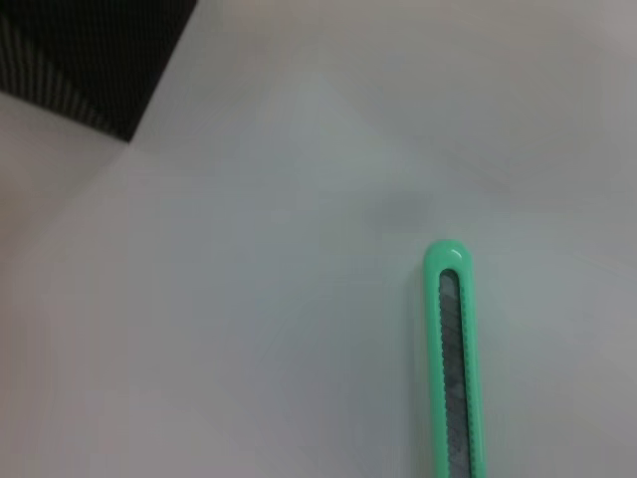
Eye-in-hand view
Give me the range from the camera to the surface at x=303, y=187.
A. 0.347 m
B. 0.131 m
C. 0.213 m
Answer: C. 0.213 m
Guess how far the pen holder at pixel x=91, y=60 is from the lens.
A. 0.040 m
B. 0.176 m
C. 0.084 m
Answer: B. 0.176 m
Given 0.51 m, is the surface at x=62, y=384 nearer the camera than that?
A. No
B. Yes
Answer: B. Yes
